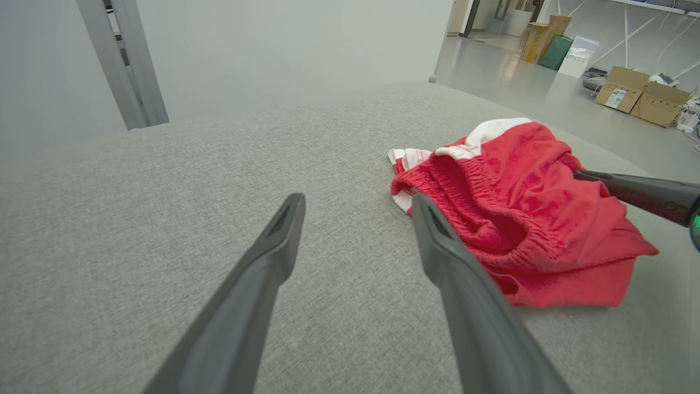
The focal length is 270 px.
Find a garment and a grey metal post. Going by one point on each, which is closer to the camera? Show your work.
Garment: pixel (525, 207), depth ≈ 17.9 cm
Grey metal post: pixel (126, 65), depth ≈ 45.5 cm
Comparison: 17.9 < 45.5
Answer: garment
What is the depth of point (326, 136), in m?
0.287
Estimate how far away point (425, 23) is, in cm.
91.4
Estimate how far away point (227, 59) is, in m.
0.558
